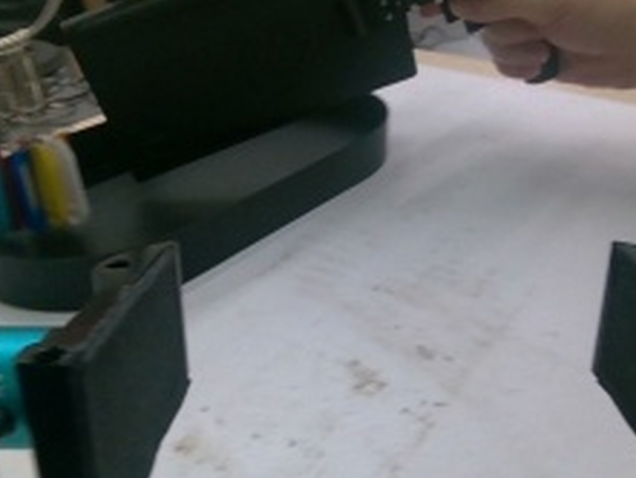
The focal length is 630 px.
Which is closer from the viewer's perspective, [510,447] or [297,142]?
[510,447]

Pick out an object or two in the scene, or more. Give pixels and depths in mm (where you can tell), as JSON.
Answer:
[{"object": "tray", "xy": [202, 205]}, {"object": "tags", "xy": [21, 182], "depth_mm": 329}]

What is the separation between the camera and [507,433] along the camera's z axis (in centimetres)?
22.4

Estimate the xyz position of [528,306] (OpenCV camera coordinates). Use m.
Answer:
(0.099, 0.032, 0.291)

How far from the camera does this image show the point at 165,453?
22.0 cm

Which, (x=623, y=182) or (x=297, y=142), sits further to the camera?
(x=297, y=142)

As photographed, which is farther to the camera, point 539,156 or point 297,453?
point 539,156

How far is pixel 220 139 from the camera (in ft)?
1.293

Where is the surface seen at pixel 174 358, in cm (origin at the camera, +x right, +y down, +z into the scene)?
(-2.3, 1.9, 10.0)

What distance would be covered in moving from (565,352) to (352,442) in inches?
4.11

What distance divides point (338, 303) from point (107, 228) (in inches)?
5.92

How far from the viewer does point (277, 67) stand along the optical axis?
0.378m

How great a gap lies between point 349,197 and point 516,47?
0.141 meters

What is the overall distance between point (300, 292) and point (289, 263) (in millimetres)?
27

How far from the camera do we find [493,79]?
0.607 meters

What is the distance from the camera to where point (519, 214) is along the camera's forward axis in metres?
0.369

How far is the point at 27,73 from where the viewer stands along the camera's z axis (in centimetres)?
31.9

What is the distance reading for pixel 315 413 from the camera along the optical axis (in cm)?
23.5
